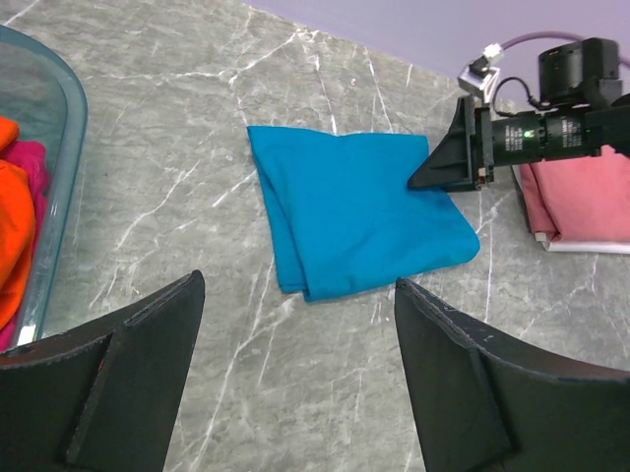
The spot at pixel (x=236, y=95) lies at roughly 478 millimetres from the camera.
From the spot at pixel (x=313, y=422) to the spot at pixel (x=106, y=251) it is 248 millimetres.
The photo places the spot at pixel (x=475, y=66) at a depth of 470 millimetres.
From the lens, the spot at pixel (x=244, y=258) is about 398 millimetres away.
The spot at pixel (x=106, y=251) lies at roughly 346 millimetres from the camera.
